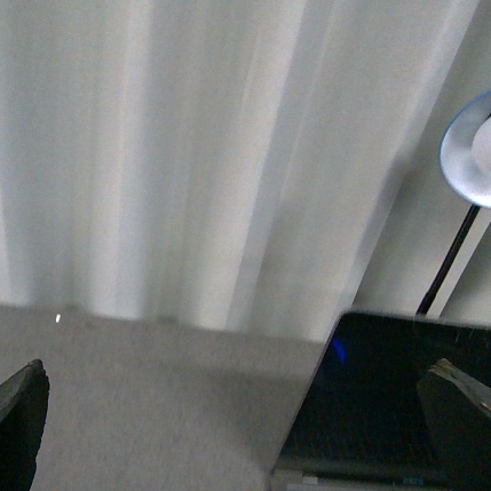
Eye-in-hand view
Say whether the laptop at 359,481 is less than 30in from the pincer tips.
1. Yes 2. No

1.

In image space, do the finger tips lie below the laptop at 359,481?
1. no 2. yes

1.

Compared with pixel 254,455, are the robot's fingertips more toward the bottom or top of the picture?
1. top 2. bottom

1.

